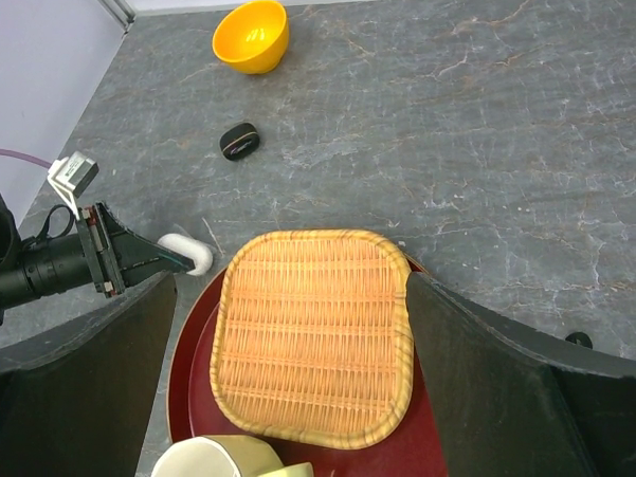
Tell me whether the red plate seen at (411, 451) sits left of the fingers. No.
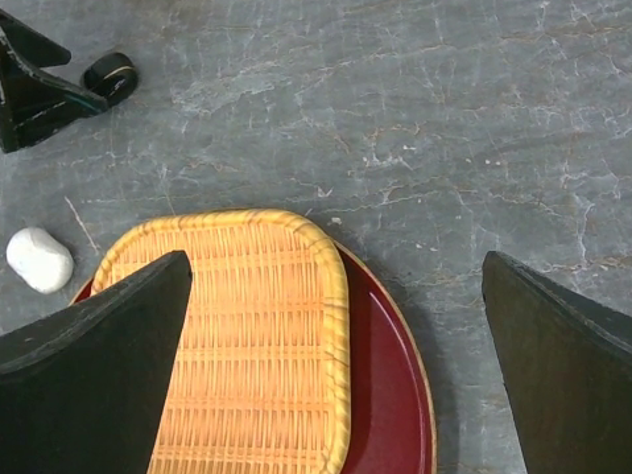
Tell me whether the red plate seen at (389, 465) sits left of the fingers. No.
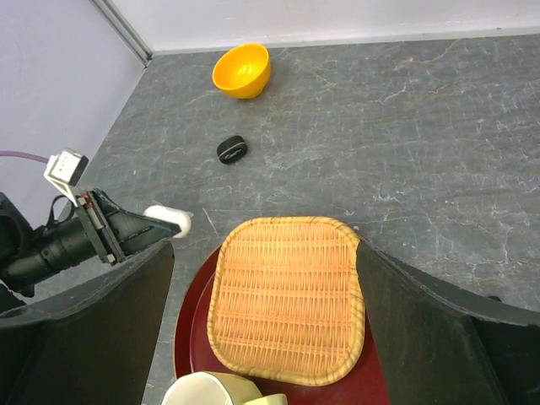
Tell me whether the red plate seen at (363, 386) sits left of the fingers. No.
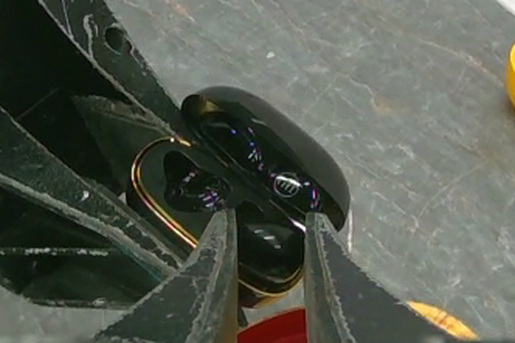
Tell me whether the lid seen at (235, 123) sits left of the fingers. Yes.
